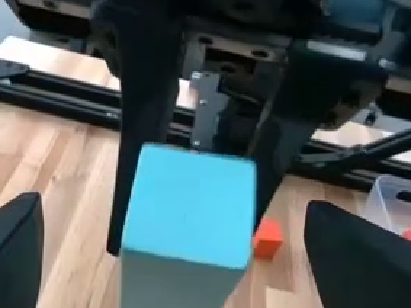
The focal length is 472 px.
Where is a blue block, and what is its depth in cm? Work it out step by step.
Location: (185, 233)
Opposite edges: (124, 231), (252, 251)
Size in pixels = sqrt((252 - 124)^2 + (251 - 231)^2) = 130 px
Real size: about 2.9 cm
Depth = focal length * real size / size in pixels = 472 * 2.9 / 130 = 10.5 cm
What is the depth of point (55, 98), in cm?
68.7
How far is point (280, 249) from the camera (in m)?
0.555
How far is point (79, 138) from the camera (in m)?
0.645
